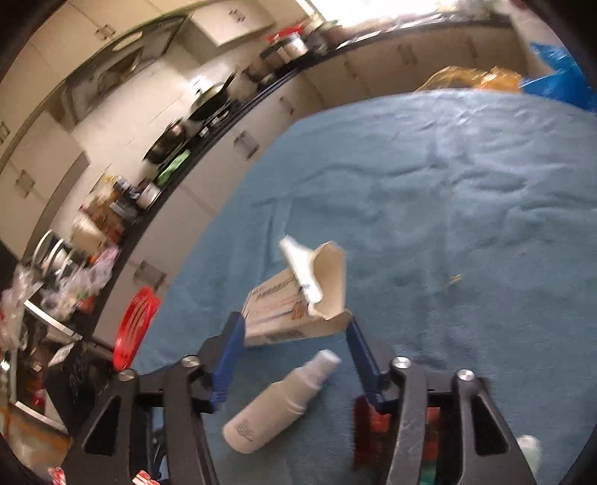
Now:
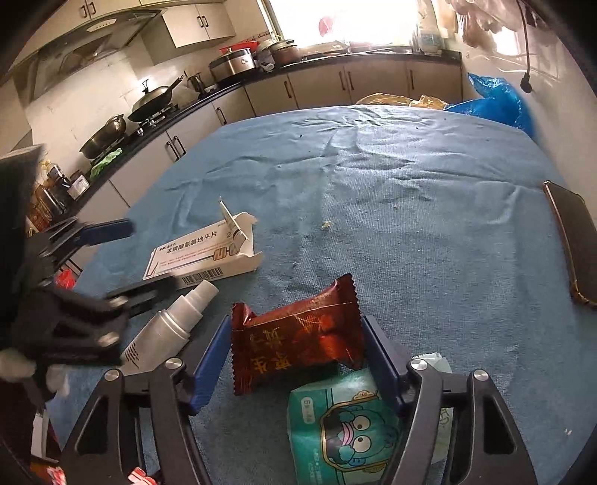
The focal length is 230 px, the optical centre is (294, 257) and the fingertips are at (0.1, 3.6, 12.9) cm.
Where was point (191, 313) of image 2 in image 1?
[308, 388]
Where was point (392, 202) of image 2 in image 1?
[518, 245]
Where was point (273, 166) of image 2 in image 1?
[376, 181]
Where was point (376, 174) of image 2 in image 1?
[499, 199]
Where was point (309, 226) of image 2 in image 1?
[436, 278]
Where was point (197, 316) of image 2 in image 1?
[314, 390]
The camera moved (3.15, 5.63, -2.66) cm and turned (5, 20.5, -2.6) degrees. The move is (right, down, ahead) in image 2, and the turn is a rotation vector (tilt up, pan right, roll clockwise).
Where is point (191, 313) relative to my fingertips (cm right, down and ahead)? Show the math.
Match in image 1: (308, 388)
Lens distortion: too large to triangulate
Estimated depth ≈ 13.9 cm
Right of the camera ≈ -6.8 cm
Down from the camera ≈ 3.7 cm
Offset = (right, down, depth) - fingertips = (-6.8, 3.7, 13.9) - (0.1, 3.6, 12.9) = (-6.9, 0.1, 1.0) cm
Between the fingers? no
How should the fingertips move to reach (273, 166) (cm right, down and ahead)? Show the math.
Match in image 1: (376, 181)
Lens distortion: small
Without the rotation = (376, 181) rotated by (-5, -20.5, 2.6) degrees = (292, 208)
Disparity in y = 208 - 166 = 42 px
Pixels from centre = 208 - 257 = -49 px
Depth = (focal length × move down - pixels from centre × move ahead) / disparity = (230 × 5.63 - (-49) × (-2.66)) / 42 = (1294.9 - 130.34) / 42 = 1164.56 / 42 = 27.7 cm
Right of the camera ≈ -2.6 cm
Down from the camera ≈ -11.7 cm
Offset = (right, down, depth) - fingertips = (-2.6, -11.7, 27.7) - (0.1, 3.6, 12.9) = (-2.7, -15.3, 14.8) cm
Between the fingers? no
